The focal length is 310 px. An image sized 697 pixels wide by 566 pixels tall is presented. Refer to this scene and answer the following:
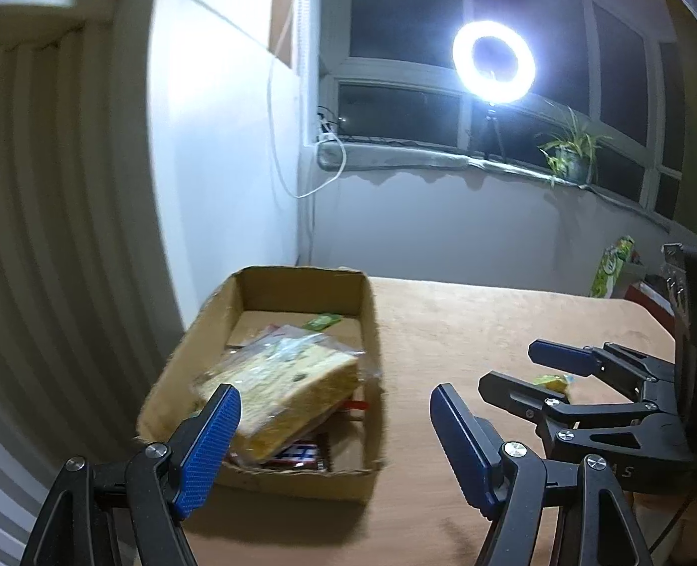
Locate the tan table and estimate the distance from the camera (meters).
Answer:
[467,334], 0.368 meters

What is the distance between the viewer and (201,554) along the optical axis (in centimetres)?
12.6

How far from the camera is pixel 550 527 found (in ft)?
0.457

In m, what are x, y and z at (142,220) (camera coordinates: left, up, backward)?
(0.159, 0.052, -0.196)

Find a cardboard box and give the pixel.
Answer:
[367,324]

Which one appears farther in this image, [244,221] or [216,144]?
[244,221]

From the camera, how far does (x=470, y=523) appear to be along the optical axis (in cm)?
15.7

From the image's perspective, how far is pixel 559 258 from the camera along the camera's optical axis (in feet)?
2.883

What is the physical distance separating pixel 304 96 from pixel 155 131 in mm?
676

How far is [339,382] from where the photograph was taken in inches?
8.21

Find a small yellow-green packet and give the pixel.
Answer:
(554,381)

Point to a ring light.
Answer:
(494, 62)

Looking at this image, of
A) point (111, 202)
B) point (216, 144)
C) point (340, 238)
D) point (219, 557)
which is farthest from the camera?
point (340, 238)

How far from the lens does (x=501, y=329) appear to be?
1.246 feet

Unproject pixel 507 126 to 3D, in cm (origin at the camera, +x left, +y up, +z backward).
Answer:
(-49.8, 50.1, -78.0)

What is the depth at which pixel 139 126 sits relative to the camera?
161mm

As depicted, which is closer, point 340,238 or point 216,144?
point 216,144

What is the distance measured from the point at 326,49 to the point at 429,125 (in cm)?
65.8

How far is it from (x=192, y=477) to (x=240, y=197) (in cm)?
38.8

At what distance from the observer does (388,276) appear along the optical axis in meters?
0.928

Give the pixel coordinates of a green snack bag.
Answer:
[614, 266]

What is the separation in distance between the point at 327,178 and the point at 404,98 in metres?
0.934
